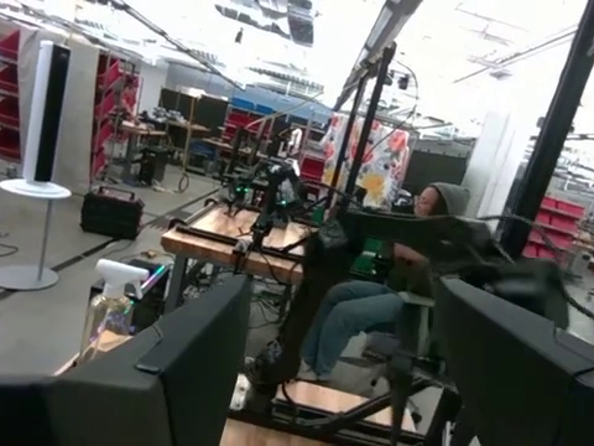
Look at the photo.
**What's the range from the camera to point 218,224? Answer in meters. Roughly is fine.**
roughly 2.3 m

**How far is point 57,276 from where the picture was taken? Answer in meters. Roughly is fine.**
roughly 3.1 m

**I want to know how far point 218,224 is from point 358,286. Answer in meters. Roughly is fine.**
roughly 0.9 m

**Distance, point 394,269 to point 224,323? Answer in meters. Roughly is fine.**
roughly 2.1 m

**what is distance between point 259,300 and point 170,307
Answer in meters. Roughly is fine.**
roughly 1.1 m

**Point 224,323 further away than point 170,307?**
no

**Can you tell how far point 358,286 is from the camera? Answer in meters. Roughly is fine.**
roughly 2.0 m

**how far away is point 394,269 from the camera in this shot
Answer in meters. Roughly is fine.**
roughly 2.1 m

